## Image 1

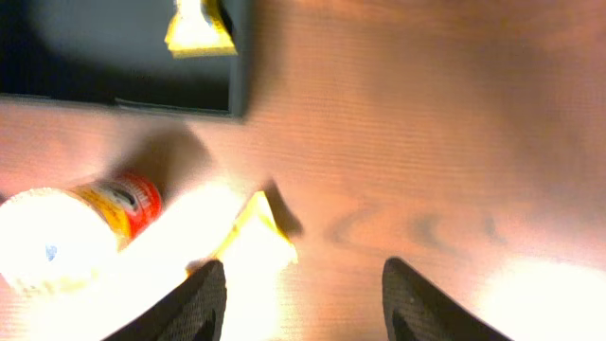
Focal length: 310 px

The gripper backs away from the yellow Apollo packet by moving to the right.
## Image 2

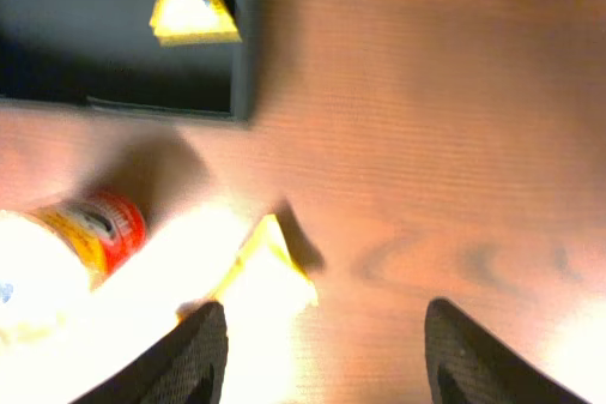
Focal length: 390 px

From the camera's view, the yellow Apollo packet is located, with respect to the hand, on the left.
